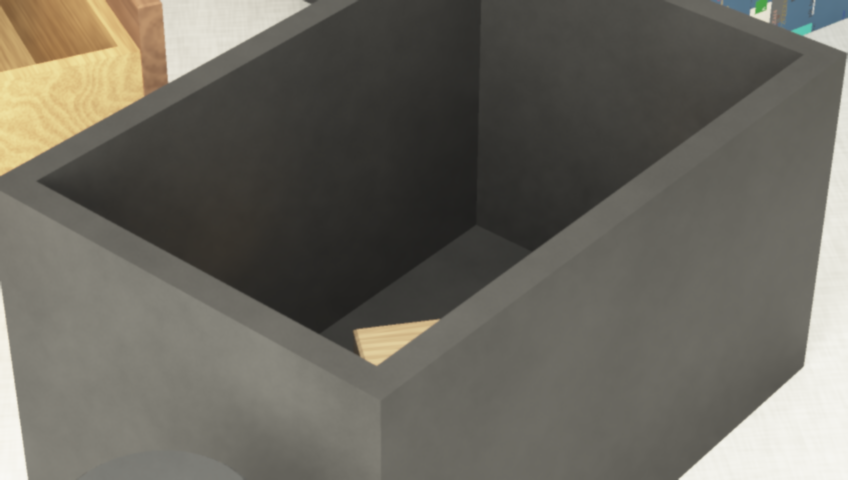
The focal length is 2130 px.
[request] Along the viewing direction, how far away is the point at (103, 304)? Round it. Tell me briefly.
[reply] Depth: 80 cm.
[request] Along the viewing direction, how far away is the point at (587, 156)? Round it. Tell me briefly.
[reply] Depth: 101 cm.
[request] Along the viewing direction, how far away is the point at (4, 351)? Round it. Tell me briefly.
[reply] Depth: 100 cm.
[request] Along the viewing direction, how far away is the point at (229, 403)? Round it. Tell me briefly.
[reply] Depth: 77 cm.
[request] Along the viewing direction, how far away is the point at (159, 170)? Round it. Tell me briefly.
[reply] Depth: 87 cm.
